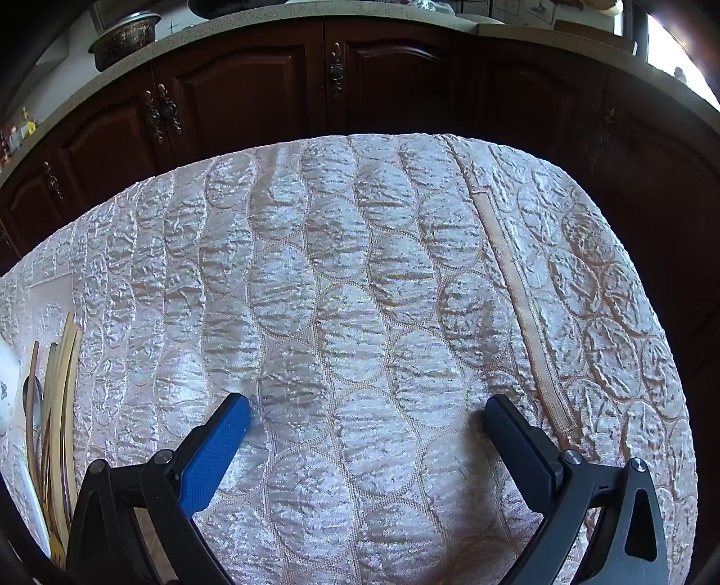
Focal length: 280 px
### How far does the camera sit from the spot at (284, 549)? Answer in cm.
7.9

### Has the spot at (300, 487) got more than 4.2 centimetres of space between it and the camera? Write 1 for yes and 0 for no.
1

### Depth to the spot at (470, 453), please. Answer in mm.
99

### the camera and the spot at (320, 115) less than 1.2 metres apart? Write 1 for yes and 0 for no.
1

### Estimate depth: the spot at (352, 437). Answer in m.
0.106

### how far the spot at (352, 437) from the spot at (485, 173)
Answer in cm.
16.0

